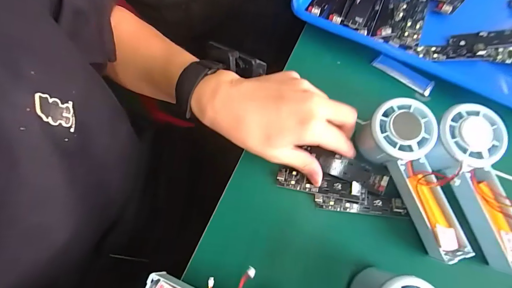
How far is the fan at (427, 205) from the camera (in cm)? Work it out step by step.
Edge pixels: (375, 110), (474, 255)
True span: about 16.7 cm
Apparent span = sqrt((474 - 375)^2 + (255 - 110)^2) = 176 px
Focal length: about 270 px
Depth = focal length * true span / apparent span = 270 * 16.7 / 176 = 25.6 cm
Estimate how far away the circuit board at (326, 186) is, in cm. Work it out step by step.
Edge pixels: (276, 174), (364, 192)
True span: about 9.4 cm
Apparent span = sqrt((364 - 276)^2 + (192 - 174)^2) = 90 px
Depth = focal length * true span / apparent span = 270 * 9.4 / 90 = 28.2 cm
